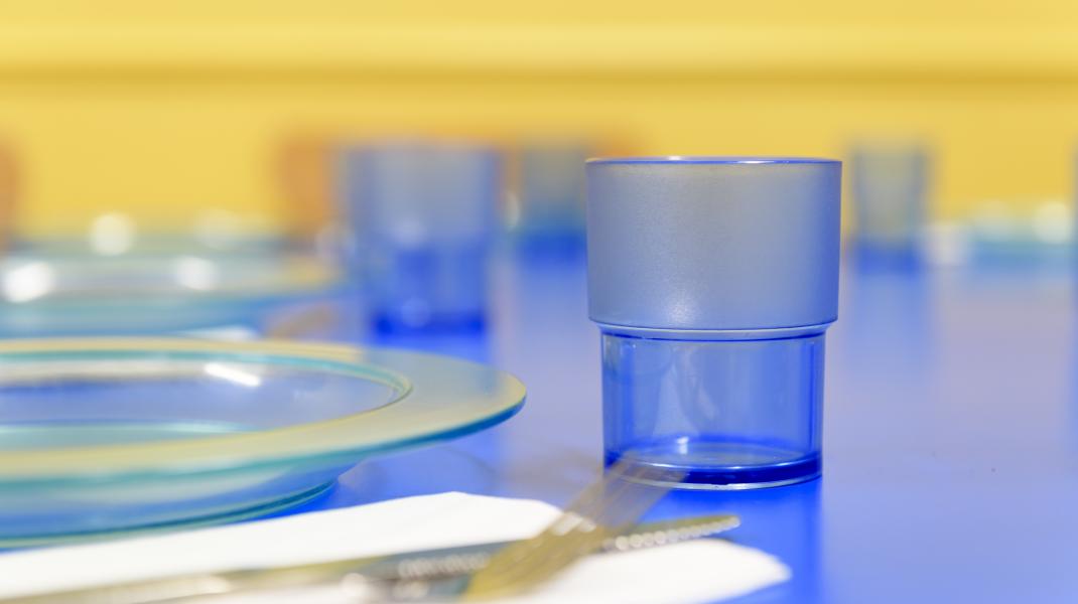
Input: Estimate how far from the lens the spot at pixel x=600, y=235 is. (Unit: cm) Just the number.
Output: 65.8
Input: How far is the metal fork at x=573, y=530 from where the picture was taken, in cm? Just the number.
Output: 58.2
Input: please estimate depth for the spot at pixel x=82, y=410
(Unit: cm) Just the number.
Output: 75.7
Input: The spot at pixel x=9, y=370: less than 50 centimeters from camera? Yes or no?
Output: No
